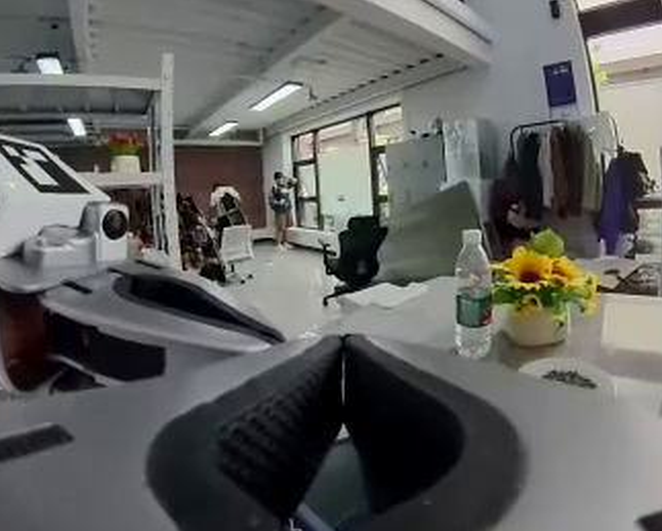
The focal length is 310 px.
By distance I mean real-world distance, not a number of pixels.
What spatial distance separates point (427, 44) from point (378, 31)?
54.4cm

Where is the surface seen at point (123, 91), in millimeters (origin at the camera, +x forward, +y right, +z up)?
(1166, -1026, 779)

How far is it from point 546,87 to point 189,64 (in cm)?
401.8

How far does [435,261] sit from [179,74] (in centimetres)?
378.4

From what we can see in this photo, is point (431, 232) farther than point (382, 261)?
No

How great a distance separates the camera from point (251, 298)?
3.907 m

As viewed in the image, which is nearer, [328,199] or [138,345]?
[138,345]

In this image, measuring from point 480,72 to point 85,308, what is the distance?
13.107 feet

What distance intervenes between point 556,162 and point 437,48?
1.644m

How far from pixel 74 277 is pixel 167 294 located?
5.7cm

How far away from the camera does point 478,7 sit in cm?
257.6

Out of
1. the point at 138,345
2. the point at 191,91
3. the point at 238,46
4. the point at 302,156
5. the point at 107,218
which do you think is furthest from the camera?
the point at 302,156

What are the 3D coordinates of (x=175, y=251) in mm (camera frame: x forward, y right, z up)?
(1342, -709, 42)

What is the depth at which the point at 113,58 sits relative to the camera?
235.7cm

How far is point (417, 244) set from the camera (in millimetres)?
3505

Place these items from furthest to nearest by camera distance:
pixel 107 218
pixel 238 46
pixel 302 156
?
1. pixel 302 156
2. pixel 238 46
3. pixel 107 218

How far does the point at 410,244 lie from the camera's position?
357.7 centimetres

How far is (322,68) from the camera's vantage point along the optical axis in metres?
3.371

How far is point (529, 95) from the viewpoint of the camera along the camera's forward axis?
2.549 metres

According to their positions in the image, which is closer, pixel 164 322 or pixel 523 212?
pixel 164 322

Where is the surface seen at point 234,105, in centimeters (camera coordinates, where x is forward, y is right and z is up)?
(411.5, -150.6, 235.7)

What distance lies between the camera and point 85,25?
5.091 ft

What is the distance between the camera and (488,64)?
2760 millimetres
